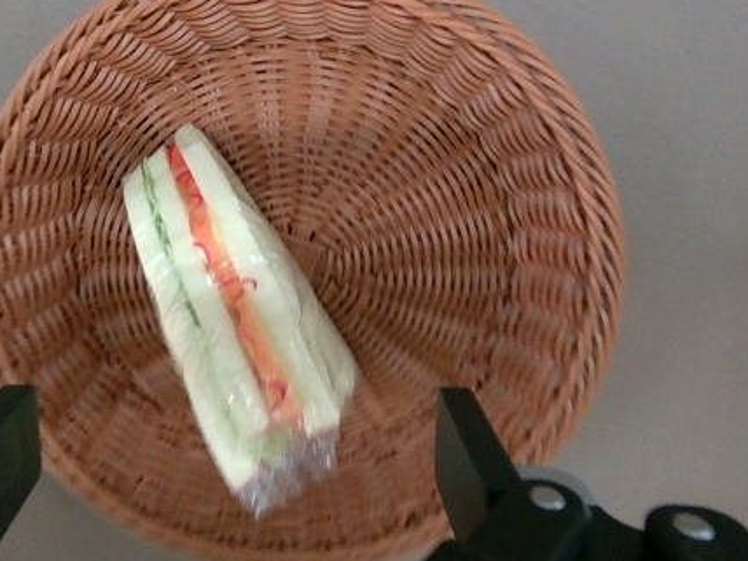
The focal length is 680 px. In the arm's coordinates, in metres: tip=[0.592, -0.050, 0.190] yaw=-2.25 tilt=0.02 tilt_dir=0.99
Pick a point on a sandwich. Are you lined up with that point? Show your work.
Sandwich: at (238, 320)
Going straight down, the gripper lands at: (266, 271)
Offset right in the picture ≈ -0.010 m
Offset up in the picture ≈ -0.016 m
Picture right, in the arm's axes = (cos(yaw), sin(yaw)) = (cos(-2.25), sin(-2.25)) = (-0.628, -0.778)
Picture up, in the arm's axes = (-sin(yaw), cos(yaw)) = (0.778, -0.628)
Move = offset right × picture right + offset up × picture up = -0.010 × (-0.628, -0.778) + (-0.016) × (0.778, -0.628) = (-0.006, 0.018) m
Goal = tip + move = (0.592, -0.050) + (-0.006, 0.018) = (0.586, -0.032) m
Length of the move = √((-0.006)² + 0.018²) = 0.019 m
Lined up (within 0.02 m)? 0.019 < 0.02, so yes
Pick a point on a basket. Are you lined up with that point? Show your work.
Basket: at (462, 117)
Going straight down, the gripper lands at: (266, 271)
Offset right in the picture ≈ 0.091 m
Offset up in the picture ≈ 0.053 m
Picture right, in the arm's axes = (cos(yaw), sin(yaw)) = (cos(-2.25), sin(-2.25)) = (-0.628, -0.778)
Picture up, in the arm's axes = (-sin(yaw), cos(yaw)) = (0.778, -0.628)
Move = offset right × picture right + offset up × picture up = 0.091 × (-0.628, -0.778) + 0.053 × (0.778, -0.628) = (-0.016, -0.104) m
Goal = tip + move = (0.592, -0.050) + (-0.016, -0.104) = (0.576, -0.154) m
Length of the move = √((-0.016)² + (-0.104)²) = 0.105 m
Lined up (within 0.02 m)? 0.105 ≥ 0.02, so no
